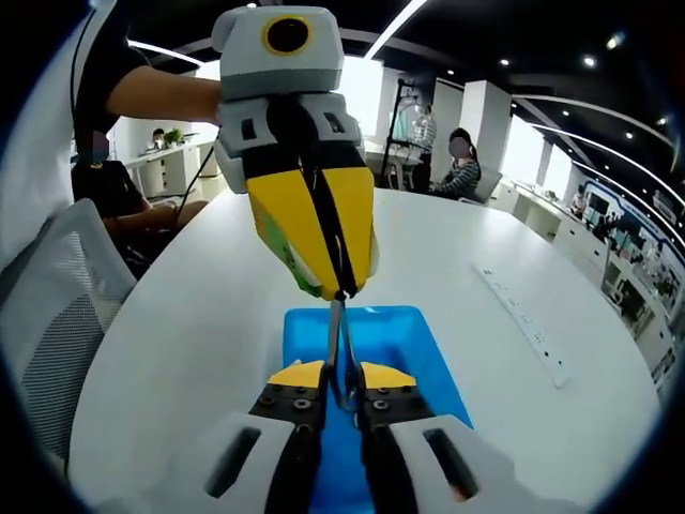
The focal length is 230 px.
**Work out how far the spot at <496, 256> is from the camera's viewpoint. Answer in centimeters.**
It's 43.5 cm away.

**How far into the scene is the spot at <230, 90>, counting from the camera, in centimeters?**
Roughly 9.4 cm from the viewpoint.

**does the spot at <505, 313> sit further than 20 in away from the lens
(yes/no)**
no

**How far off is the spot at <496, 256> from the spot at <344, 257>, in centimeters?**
I get 50.2 cm.

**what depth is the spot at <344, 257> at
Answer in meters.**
Depth: 0.074 m.

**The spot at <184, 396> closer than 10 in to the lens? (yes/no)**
yes

